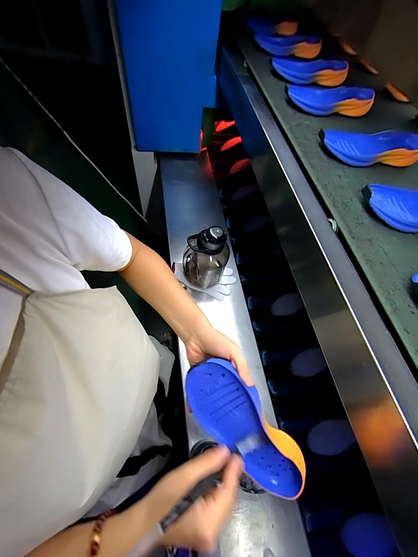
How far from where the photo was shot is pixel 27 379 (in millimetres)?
166

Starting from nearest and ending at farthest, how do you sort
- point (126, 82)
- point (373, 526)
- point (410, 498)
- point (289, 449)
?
point (289, 449) < point (410, 498) < point (373, 526) < point (126, 82)

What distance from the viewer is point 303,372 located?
2.283ft

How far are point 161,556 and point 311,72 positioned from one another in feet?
4.205

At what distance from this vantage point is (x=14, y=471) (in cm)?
14.8

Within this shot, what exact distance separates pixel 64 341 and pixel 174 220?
2.443 ft

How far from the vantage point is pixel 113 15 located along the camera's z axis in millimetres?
660

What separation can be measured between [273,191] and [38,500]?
1.630 meters

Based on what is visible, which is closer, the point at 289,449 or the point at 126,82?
the point at 289,449

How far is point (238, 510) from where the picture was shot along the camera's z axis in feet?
1.686

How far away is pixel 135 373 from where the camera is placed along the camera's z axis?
299 mm

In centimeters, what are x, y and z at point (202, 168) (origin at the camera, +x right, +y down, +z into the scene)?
(-3.3, -52.9, 108.4)

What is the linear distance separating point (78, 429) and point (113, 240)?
0.678ft

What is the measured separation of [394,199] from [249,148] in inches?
22.62

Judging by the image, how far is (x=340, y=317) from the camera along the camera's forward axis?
2.348 ft

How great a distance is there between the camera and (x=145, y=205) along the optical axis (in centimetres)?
128.5

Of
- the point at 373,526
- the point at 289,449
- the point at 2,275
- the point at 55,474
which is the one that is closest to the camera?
the point at 2,275

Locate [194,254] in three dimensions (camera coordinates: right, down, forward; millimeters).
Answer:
(-45, -73, 683)

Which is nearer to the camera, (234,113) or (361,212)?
(361,212)

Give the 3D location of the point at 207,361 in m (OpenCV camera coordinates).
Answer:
(-0.002, 0.110, 0.300)

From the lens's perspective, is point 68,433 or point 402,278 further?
point 402,278

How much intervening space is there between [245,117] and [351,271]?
23.02 inches

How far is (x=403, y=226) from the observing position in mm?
407
